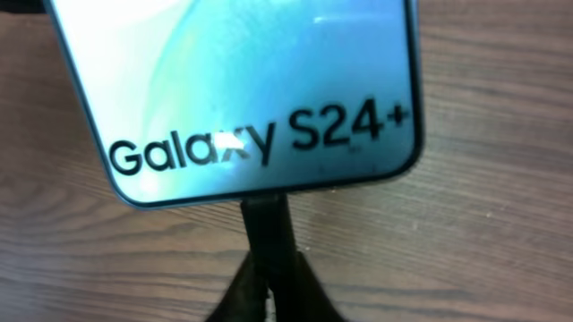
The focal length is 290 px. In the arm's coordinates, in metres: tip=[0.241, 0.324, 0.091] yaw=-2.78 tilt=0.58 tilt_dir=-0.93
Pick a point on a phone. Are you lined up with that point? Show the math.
Phone: pixel (252, 95)
Where the gripper would land: (311, 231)
Offset right in the image: about 0.001 m
Offset up in the image: about 0.042 m
Image right, in the arm's axes = (cos(yaw), sin(yaw)) = (cos(-2.78), sin(-2.78)) = (-0.935, -0.354)
Image up, in the arm's axes = (-sin(yaw), cos(yaw)) = (0.354, -0.935)
Move = offset right * image right + offset up * image up = 0.001 * (-0.935, -0.354) + 0.042 * (0.354, -0.935) = (0.014, -0.040) m
New position = tip + move = (0.241, 0.324) + (0.014, -0.040) = (0.255, 0.284) m
Length of the move = sqrt(0.014^2 + (-0.040)^2) = 0.042 m
Lined up (within 0.02 m)? 0.042 >= 0.02, so no
